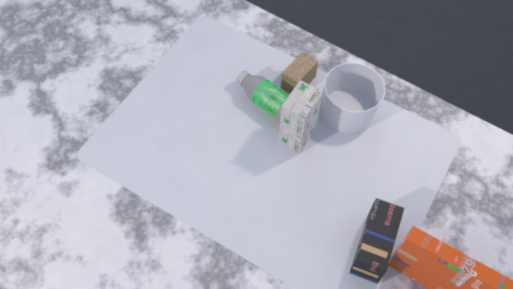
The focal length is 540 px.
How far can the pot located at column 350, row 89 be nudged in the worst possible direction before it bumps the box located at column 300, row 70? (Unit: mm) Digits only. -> 43
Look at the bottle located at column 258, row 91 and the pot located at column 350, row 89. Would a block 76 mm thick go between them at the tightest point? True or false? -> false
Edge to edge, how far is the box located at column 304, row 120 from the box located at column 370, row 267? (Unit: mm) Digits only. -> 167
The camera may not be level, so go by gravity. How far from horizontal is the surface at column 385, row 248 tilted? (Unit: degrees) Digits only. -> 0
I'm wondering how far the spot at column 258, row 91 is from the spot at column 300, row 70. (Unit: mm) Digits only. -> 96
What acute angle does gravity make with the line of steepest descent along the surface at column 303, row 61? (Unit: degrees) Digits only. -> 90
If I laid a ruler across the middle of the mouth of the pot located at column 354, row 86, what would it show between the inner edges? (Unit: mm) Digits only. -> 109
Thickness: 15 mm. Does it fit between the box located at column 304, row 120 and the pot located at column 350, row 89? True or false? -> true
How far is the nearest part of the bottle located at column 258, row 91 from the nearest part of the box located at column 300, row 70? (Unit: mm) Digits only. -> 21
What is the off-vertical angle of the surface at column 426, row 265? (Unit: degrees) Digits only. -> 0
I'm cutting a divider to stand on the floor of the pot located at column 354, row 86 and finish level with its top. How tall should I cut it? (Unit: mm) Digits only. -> 74
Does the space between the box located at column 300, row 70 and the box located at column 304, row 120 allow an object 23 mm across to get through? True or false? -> true
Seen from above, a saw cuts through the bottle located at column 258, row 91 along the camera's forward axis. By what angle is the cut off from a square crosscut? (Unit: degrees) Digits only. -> 42
